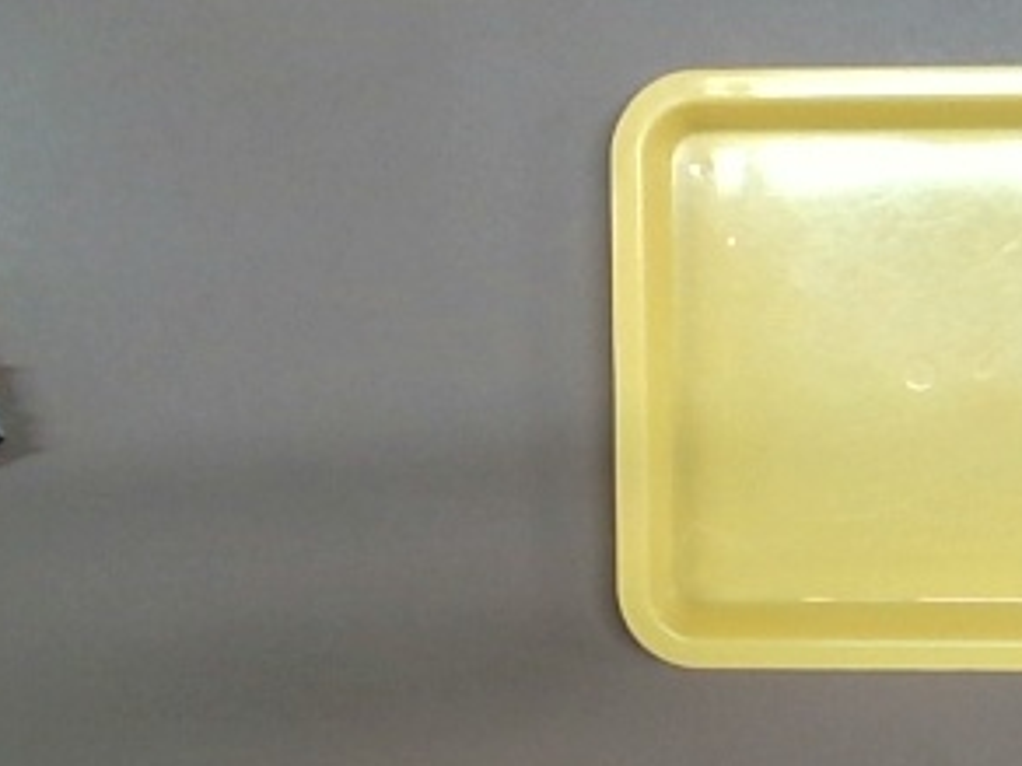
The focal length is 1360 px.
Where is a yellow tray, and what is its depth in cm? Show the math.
Pixel: (999, 358)
Edges: (1006, 71), (1006, 666)
Apparent size = 666 - 71 = 595 px
True size ≈ 26.0 cm
Distance from the camera = focal length × true size / apparent size = 1360 × 26.0 / 595 = 59.4 cm
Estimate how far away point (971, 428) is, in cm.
61.8
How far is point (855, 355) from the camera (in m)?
0.615
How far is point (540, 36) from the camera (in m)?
0.597
